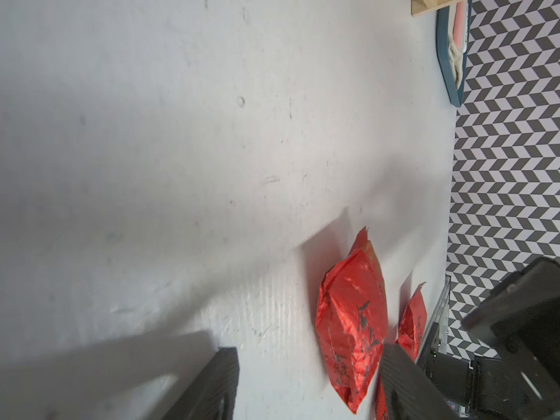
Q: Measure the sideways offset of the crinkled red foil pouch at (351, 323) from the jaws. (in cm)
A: 2.7 cm to the right to line up with the crinkled red foil pouch at (351, 323).
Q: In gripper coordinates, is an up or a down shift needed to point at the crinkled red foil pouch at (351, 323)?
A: In the gripper's own frame, pointing straight at the crinkled red foil pouch at (351, 323) requires the gripper to move down.
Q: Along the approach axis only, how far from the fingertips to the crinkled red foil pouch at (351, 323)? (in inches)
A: The crinkled red foil pouch at (351, 323) is 1.2 in ahead.
